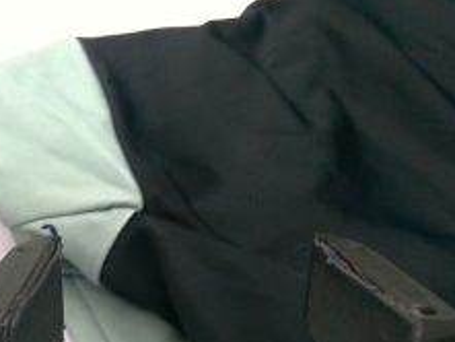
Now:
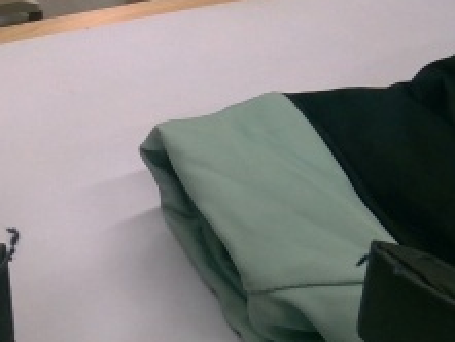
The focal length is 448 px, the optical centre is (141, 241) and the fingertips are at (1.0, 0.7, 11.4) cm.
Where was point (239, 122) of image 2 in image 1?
[17, 68]
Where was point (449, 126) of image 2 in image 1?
[247, 63]
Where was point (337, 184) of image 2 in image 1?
[91, 121]
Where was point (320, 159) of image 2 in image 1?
[85, 100]
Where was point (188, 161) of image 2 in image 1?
out of view
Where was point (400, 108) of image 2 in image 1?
[201, 47]
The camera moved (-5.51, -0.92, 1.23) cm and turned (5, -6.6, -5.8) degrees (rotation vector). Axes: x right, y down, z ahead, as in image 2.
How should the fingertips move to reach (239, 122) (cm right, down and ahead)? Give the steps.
In image 1: (17, 68)
Lens distortion: small
With the camera's turn undone = (17, 68) rotated by (-5, 6.6, 5.8) degrees = (89, 106)
Disparity in x = 89 - 239 = -150 px
Pixels from centre = 89 - 141 = -52 px
Depth = (focal length * move right - pixels from centre * move ahead) / disparity = (448 * (-5.51) - (-52) * 1.23) / (-150) = (-2468.48 - (-63.96)) / (-150) = -2404.52 / (-150) = 16.0 cm
Right of the camera = (x - centre x) * depth / focal length = (239 - 141) * 16.0 / 448 = 3.5 cm
Down from the camera = (y - centre y) * depth / focal length = (122 - 241) * 16.0 / 448 = -4.2 cm
Offset = (right, down, depth) - fingertips = (3.5, -4.2, 16.0) - (1.0, 0.7, 11.4) = (2.5, -4.9, 4.6) cm
Would the fingertips close on that exact spot? no
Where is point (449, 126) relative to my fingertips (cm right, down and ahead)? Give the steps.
In image 1: (247, 63)
Lens distortion: small
With the camera's turn undone = (247, 63) rotated by (-5, 6.6, 5.8) degrees = (315, 115)
Disparity in x = 315 - 449 = -134 px
Pixels from centre = 315 - 141 = 174 px
Depth = (focal length * move right - pixels from centre * move ahead) / disparity = (448 * (-5.51) - 174 * 1.23) / (-134) = (-2468.48 - 214.02) / (-134) = -2682.5 / (-134) = 20.0 cm
Right of the camera: about 13.9 cm
Down from the camera: about -5.2 cm
Offset = (right, down, depth) - fingertips = (13.9, -5.2, 20.0) - (1.0, 0.7, 11.4) = (12.9, -5.9, 8.6) cm
Would the fingertips close on that exact spot? no
